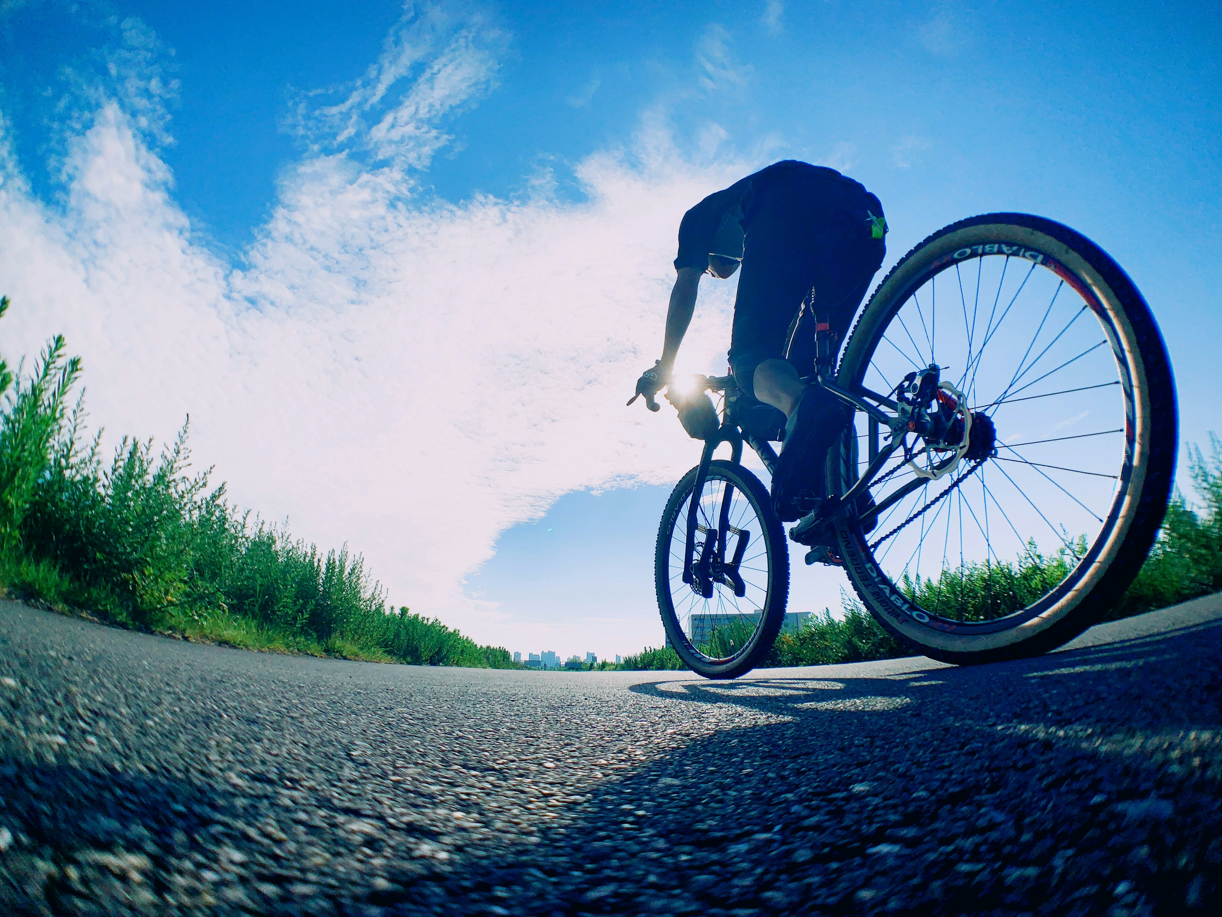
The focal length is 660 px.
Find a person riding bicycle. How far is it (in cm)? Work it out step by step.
Pixel: (781, 298)
Endpoints: (781, 519), (783, 161)
Span in the image = √((783 - 781)² + (519 - 161)²) = 358 px
Physical span ≈ 94.0 cm
Distance = focal length · physical span / span in the image = 660 · 94.0 / 358 = 173.3 cm
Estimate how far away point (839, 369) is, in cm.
162.1
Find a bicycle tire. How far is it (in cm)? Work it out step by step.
Pixel: (1132, 477)
Endpoints: (1007, 657), (1055, 224)
Span in the image = √((1055 - 1007)² + (657 - 224)²) = 436 px
Physical span ≈ 72.7 cm
Distance = focal length · physical span / span in the image = 660 · 72.7 / 436 = 110.1 cm
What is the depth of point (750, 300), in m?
1.769
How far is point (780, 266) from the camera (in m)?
1.734
